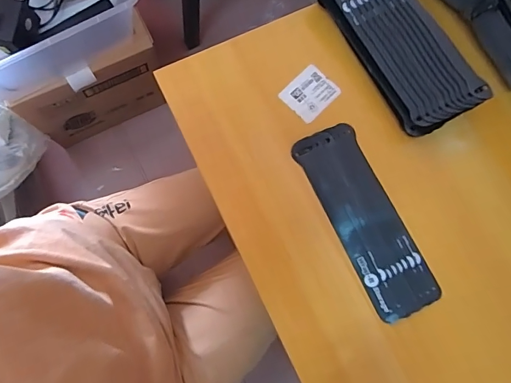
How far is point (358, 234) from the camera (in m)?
0.40
